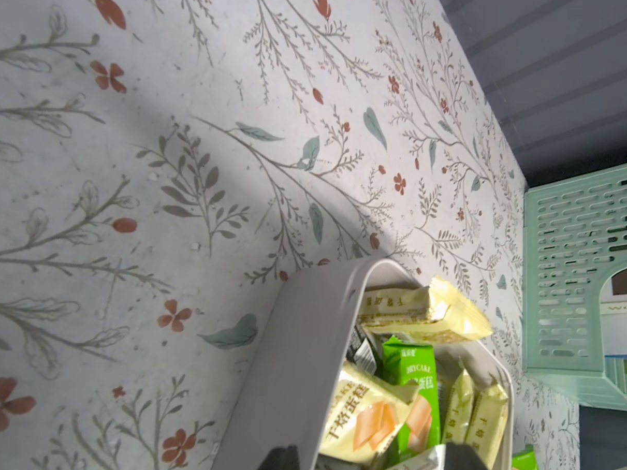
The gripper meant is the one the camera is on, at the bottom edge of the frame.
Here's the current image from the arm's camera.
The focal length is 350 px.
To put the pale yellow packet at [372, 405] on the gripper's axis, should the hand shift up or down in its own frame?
down
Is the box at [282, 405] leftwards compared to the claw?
Yes
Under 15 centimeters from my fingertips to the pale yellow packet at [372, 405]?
Yes
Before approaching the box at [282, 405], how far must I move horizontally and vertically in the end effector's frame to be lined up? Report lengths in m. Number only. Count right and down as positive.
(-0.034, 0.024)
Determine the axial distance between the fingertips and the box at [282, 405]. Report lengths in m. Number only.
0.041
